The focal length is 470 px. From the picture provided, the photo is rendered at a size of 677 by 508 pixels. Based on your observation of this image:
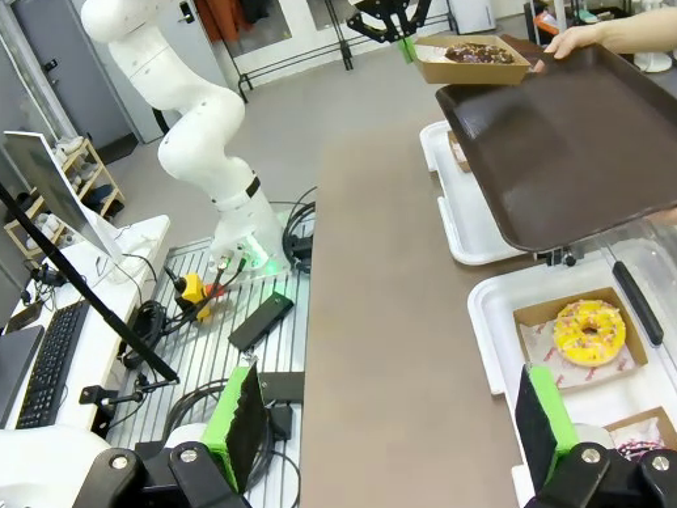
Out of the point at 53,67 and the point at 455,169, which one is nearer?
the point at 455,169

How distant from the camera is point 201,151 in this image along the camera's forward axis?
895mm

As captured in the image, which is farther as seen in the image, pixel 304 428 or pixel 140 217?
pixel 140 217

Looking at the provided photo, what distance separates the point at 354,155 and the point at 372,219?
26.1 centimetres

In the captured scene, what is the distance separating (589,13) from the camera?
2.437 meters

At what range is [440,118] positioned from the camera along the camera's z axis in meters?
1.076

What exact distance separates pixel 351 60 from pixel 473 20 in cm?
116.9

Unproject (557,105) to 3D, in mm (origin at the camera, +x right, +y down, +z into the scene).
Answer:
(299, -205, 582)

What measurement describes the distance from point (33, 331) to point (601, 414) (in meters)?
1.268

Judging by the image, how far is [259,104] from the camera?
3.990m

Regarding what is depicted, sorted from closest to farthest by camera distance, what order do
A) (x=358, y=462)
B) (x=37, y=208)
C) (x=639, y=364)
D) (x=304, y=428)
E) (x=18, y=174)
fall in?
(x=639, y=364)
(x=358, y=462)
(x=304, y=428)
(x=37, y=208)
(x=18, y=174)

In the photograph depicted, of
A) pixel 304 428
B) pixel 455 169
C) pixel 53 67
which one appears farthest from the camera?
pixel 53 67

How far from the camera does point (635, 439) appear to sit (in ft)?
1.372

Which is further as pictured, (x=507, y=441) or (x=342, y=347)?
(x=342, y=347)

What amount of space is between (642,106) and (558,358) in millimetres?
351

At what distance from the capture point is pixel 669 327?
0.498 metres

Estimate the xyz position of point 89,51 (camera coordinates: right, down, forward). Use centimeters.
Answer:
(-228.8, -181.0, 362.5)

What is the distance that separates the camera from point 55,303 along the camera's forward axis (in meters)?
1.165

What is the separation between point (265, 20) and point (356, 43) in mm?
873

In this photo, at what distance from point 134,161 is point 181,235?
1.818 m

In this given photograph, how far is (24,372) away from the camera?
3.214ft

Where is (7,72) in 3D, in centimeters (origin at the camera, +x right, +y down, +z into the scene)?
(-256.8, -135.8, 281.6)

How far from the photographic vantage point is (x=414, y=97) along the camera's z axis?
3.099m
